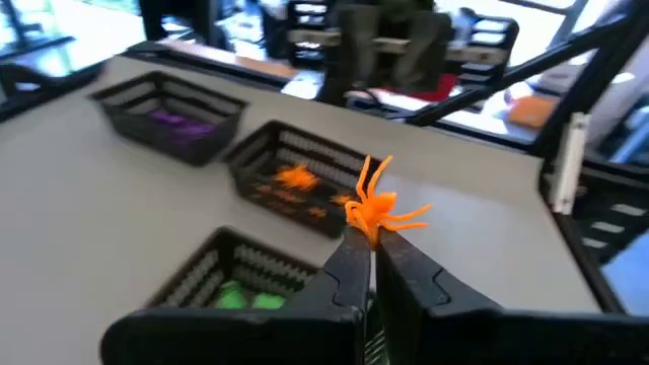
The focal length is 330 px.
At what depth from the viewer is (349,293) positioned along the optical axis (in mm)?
63

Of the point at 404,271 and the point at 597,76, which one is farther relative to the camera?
the point at 597,76

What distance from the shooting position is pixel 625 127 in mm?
2408

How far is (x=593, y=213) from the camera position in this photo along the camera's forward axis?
1.846 ft

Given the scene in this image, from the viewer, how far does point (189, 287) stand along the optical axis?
24.1 centimetres

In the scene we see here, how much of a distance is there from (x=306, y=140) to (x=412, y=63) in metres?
0.197

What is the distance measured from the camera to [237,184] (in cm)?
35.2

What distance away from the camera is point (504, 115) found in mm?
2751

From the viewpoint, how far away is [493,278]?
0.350 meters

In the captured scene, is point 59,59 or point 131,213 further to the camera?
point 59,59

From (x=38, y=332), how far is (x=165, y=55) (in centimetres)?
51.6

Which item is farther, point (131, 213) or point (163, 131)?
point (163, 131)

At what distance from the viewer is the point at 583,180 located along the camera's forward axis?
0.541 metres

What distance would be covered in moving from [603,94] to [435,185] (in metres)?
0.271

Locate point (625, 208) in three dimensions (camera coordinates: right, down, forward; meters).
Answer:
(0.502, 0.038, 0.548)

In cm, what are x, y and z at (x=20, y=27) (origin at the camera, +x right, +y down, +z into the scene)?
(-213.7, -110.1, 227.6)

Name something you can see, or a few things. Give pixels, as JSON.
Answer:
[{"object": "small orange spider toy", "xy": [377, 206]}]

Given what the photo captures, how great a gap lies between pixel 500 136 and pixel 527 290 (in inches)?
12.43
